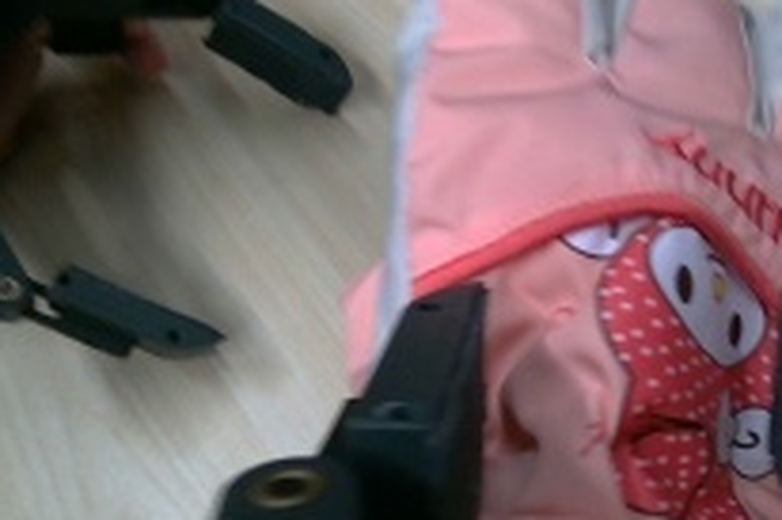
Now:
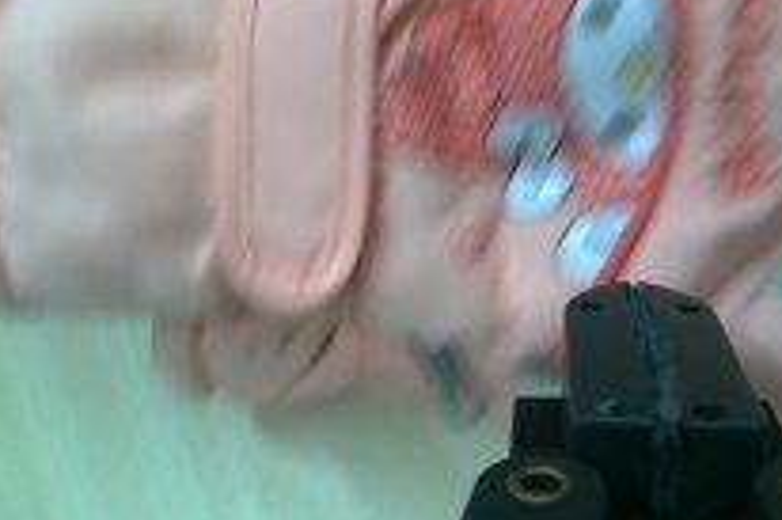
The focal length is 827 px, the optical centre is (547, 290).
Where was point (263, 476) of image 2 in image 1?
out of view
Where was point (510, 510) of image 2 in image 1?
on the gripper
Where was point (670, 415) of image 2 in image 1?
on the gripper
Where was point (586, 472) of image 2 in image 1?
on the gripper
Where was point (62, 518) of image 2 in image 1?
out of view
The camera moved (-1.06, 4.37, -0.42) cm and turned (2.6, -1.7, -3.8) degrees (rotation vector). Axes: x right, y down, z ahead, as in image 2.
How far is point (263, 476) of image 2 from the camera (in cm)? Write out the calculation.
Same point in image 1: out of view, so can't triangulate
Depth ≈ 19.4 cm
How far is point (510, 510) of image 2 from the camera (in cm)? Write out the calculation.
Same point in image 1: it moves with the camera, so can't triangulate
Depth ≈ 6.6 cm
